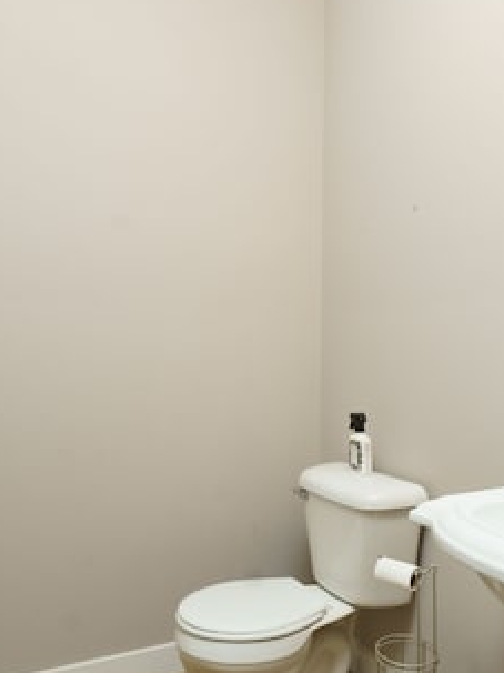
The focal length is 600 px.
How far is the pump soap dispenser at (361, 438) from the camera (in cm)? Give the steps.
Edge pixels: (359, 411), (361, 472)
Physical size ≈ 19.5 cm
Size in the image = √((361 - 359)² + (472 - 411)²) = 61 px
Distance from the camera = focal length · physical size / size in the image = 600 · 19.5 / 61 = 191.8 cm
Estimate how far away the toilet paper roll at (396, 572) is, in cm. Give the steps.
Edge pixels: (374, 568), (418, 580)
Physical size ≈ 11.4 cm
Size in the image = √((418 - 374)² + (580 - 568)²) = 46 px
Distance from the camera = focal length · physical size / size in the image = 600 · 11.4 / 46 = 148.7 cm
